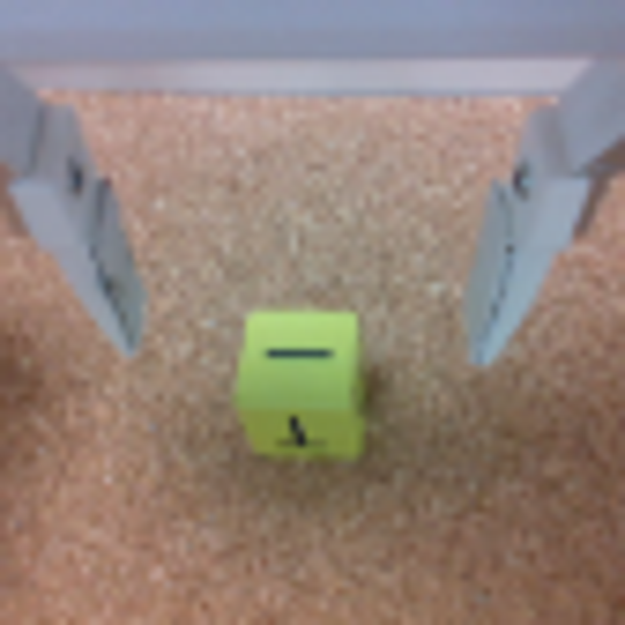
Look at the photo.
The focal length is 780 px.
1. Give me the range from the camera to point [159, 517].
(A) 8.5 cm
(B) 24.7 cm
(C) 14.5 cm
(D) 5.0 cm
(B)
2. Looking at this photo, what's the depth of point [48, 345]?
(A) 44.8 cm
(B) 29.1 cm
(B)
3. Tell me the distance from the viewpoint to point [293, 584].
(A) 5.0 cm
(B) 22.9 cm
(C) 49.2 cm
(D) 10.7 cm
(B)
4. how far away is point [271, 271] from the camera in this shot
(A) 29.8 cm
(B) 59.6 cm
(A)
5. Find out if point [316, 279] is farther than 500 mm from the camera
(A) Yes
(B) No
(B)
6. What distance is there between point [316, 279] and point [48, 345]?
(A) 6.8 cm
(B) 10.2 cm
(B)
